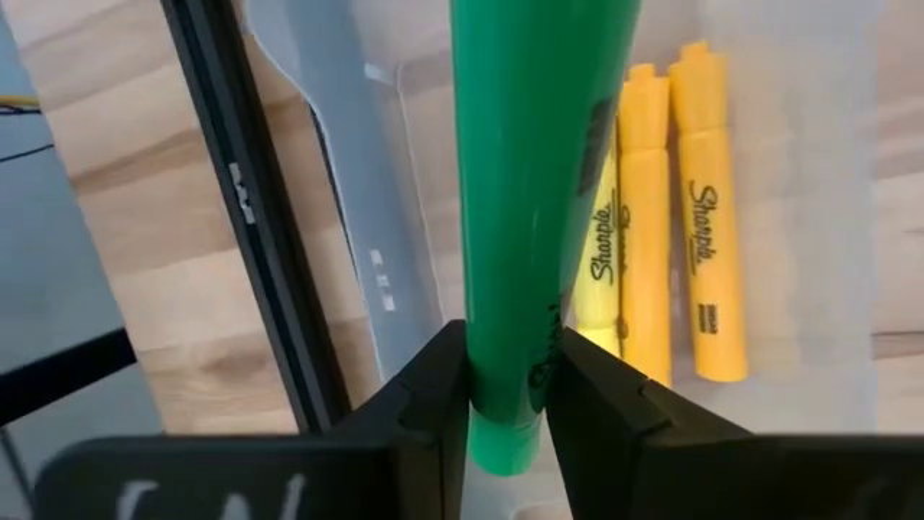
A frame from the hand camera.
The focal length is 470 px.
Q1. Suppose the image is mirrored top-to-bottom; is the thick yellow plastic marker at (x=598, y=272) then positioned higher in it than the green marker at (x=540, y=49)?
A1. Yes

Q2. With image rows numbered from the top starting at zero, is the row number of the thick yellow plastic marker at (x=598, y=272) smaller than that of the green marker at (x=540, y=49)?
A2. No

